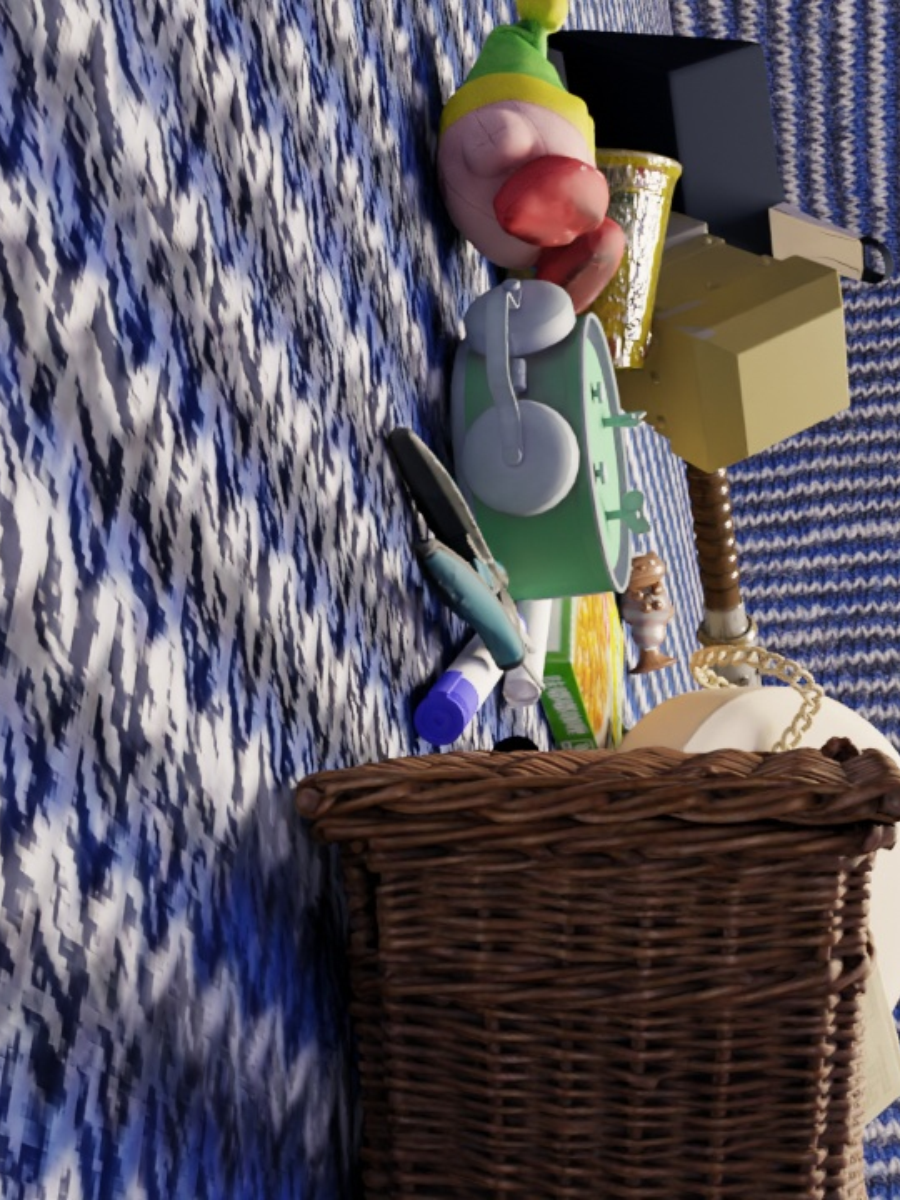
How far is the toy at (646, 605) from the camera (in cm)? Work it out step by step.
Edge pixels: (639, 554), (656, 670)
Physical size across the view ≈ 9.0 cm
Apparent size = √((656 − 639)² + (670 − 554)²) = 117 px
Focal length ≈ 1530 px
Distance = focal length × physical size / apparent size = 1530 × 9.0 / 117 = 117.7 cm
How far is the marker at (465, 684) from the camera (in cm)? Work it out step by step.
Edge pixels: (488, 650), (424, 741)
Physical size across the view ≈ 4.4 cm
Apparent size = √((488 − 424)² + (741 − 650)²) = 111 px
Distance = focal length × physical size / apparent size = 1530 × 4.4 / 111 = 60.6 cm
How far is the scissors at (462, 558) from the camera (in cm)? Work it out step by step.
Edge pixels: (393, 428), (535, 691)
Physical size across the view ≈ 11.2 cm
Apparent size = √((535 − 393)² + (691 − 428)²) = 299 px
Distance = focal length × physical size / apparent size = 1530 × 11.2 / 299 = 57.3 cm
